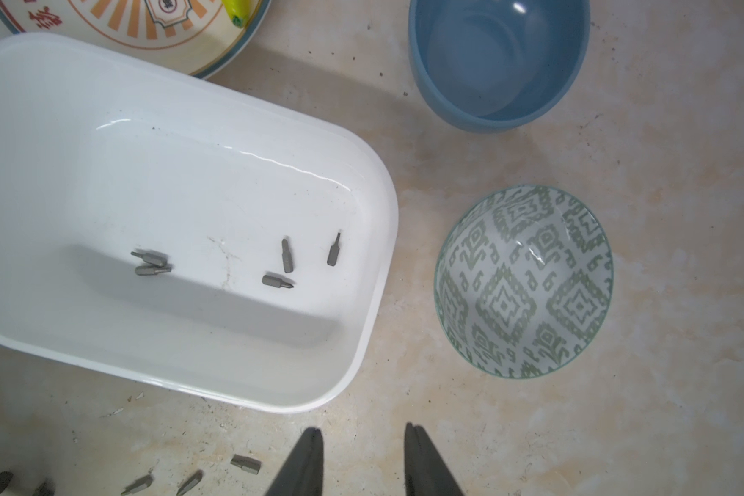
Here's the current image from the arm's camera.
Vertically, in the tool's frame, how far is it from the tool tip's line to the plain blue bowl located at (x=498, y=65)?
11.9 centimeters up.

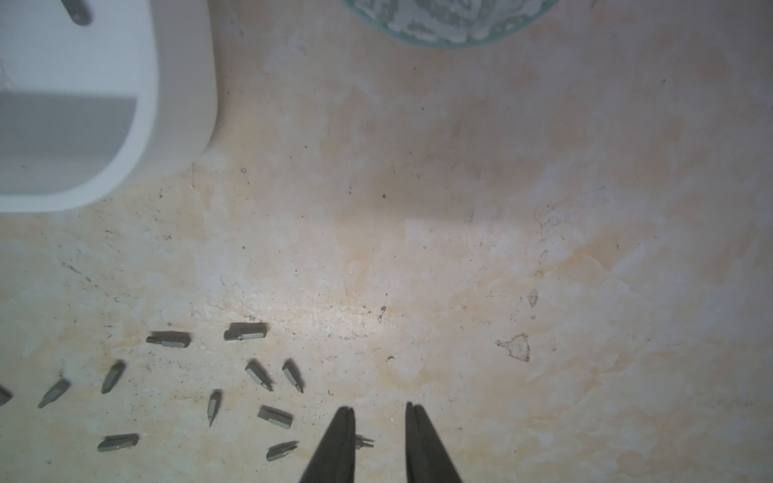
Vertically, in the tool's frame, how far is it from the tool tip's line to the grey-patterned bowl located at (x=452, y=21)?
12.1 centimeters up.

